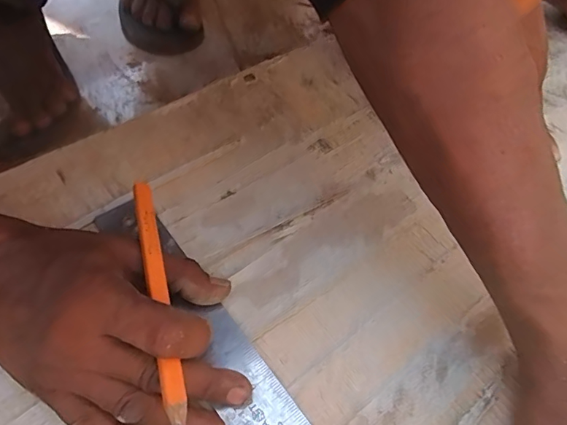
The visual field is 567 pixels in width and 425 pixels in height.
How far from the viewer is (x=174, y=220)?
0.332m

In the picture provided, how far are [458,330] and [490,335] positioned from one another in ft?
0.065

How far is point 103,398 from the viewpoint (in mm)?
230

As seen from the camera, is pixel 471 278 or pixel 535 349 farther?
pixel 471 278

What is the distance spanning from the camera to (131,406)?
23.0 centimetres

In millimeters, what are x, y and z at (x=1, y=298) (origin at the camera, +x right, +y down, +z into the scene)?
(-148, 45, 238)

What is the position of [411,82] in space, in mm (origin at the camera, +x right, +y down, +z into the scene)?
(61, -61, 215)

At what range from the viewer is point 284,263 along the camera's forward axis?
31.5cm

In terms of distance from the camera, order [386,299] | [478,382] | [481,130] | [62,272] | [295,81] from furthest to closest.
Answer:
[295,81]
[386,299]
[478,382]
[62,272]
[481,130]

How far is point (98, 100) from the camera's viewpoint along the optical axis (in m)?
0.499

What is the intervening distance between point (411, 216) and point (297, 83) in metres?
0.177

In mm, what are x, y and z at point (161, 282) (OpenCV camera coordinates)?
(-69, 40, 259)

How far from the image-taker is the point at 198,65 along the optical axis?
54.0 centimetres

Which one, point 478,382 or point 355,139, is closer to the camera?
point 478,382

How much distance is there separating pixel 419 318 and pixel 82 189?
0.858 feet

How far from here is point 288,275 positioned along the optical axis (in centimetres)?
31.0

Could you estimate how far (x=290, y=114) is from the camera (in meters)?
0.407

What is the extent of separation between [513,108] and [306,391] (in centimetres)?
18.7

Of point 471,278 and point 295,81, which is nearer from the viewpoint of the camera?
point 471,278

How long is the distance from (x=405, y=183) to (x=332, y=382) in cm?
17.0

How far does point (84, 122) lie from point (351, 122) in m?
0.281

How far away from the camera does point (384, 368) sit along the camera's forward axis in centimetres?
27.6

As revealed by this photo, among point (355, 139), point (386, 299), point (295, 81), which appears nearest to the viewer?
point (386, 299)
